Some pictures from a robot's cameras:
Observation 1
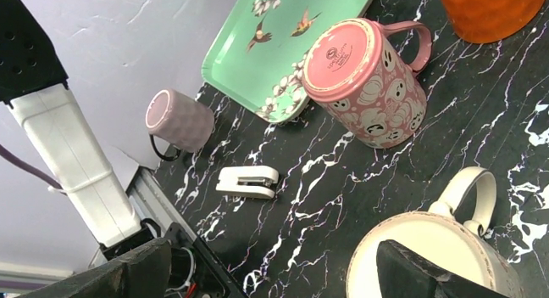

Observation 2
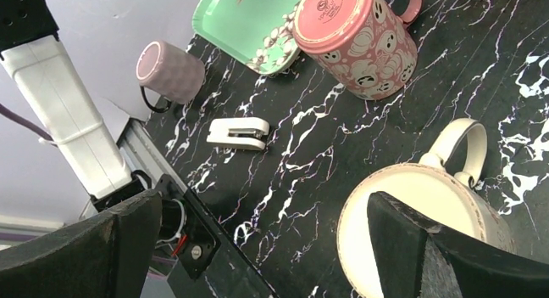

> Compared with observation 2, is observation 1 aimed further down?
No
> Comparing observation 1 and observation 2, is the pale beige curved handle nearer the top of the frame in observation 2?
Yes
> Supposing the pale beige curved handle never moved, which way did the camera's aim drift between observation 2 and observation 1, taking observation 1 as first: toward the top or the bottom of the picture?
The bottom
